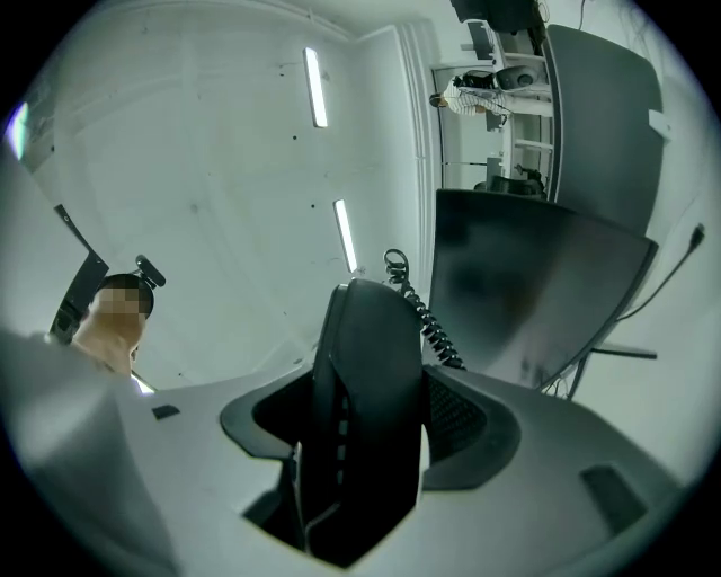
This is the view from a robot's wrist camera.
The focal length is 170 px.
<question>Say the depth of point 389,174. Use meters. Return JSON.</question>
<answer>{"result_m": 2.80}</answer>
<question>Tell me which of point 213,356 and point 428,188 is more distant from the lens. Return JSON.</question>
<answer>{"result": "point 428,188"}</answer>
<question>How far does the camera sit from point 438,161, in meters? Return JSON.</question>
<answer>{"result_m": 2.39}</answer>
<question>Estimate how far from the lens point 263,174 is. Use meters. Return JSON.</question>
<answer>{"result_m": 1.73}</answer>
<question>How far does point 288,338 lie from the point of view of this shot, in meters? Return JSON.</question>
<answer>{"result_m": 2.72}</answer>
